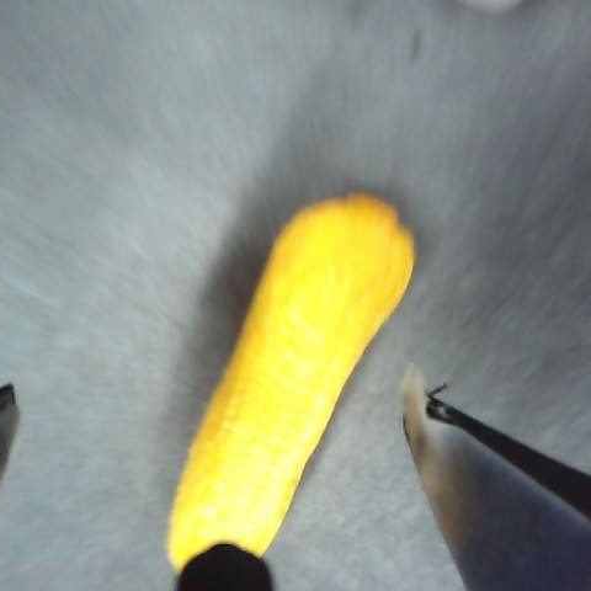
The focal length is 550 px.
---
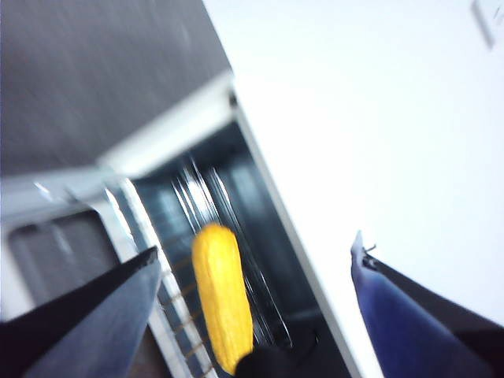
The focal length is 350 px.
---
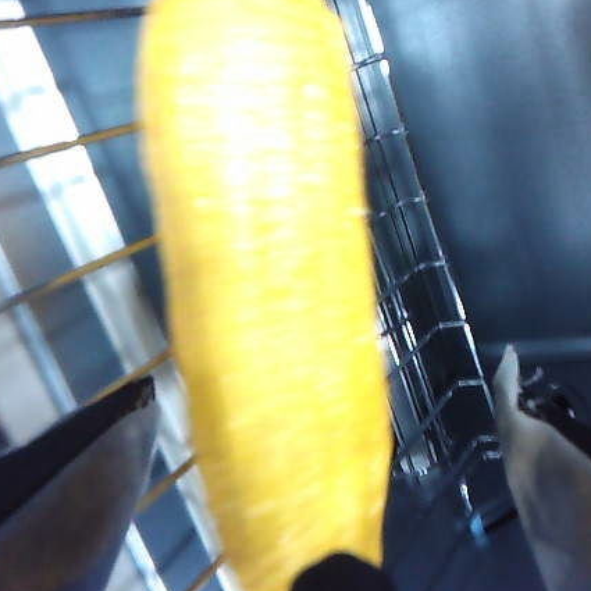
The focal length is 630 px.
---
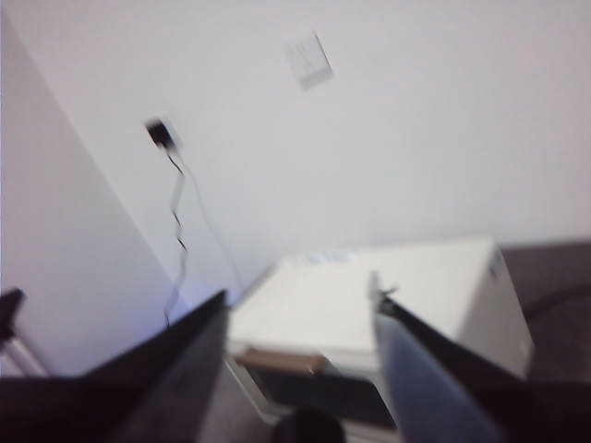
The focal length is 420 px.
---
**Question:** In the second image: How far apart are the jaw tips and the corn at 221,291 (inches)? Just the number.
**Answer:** 8

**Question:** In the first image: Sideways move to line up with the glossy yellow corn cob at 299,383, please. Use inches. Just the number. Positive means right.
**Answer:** 1

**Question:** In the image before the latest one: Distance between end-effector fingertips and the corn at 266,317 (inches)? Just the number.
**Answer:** 1

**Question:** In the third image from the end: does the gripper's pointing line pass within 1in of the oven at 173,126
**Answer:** no

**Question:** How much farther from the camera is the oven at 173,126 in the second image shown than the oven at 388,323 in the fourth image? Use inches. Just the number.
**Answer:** 8

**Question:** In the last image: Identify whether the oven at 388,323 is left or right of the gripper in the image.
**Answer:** right

